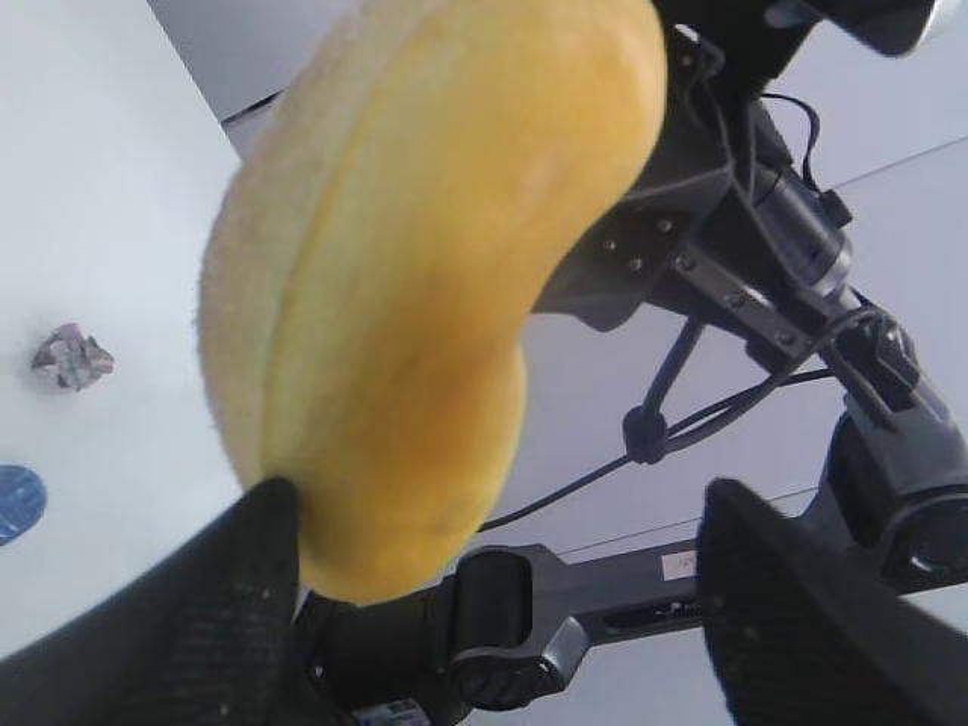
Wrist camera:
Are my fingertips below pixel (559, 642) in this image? no
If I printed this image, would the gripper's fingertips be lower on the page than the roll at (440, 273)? yes
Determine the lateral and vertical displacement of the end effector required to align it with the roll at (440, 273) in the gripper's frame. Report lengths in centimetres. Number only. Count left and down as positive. [0.8, -4.6]
